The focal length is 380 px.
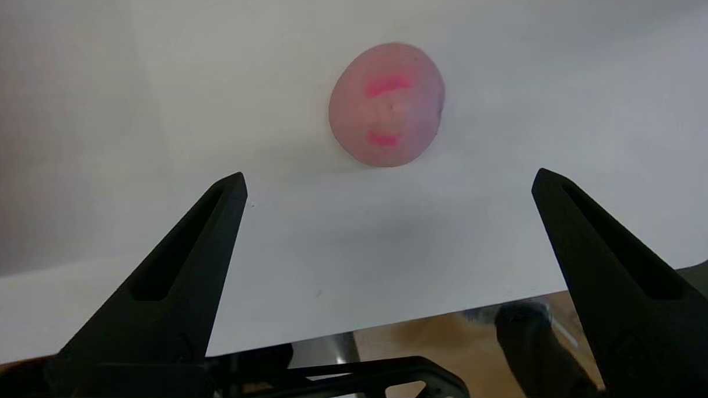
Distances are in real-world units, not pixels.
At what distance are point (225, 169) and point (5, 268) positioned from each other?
15.4cm

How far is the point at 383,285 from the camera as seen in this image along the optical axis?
0.263m

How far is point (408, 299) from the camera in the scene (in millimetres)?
267

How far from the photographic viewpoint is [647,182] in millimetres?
263

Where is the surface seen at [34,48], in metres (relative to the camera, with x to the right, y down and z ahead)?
(-0.178, -0.084, 0.208)

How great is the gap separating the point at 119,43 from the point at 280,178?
11.7 cm

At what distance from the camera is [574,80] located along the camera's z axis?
0.241 m

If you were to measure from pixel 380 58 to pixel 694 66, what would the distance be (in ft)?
0.693

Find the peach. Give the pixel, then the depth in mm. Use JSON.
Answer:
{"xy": [386, 106], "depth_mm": 192}

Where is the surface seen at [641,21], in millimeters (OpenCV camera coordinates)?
(181, -112, 236)

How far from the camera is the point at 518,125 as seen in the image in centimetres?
24.5

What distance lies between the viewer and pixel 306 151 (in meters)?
0.236

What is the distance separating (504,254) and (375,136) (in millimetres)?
138

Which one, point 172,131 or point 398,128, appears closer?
point 398,128

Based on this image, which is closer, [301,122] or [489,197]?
[301,122]

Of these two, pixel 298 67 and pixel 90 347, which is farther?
pixel 298 67

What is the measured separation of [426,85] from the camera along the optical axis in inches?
8.28

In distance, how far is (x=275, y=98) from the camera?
0.227 meters
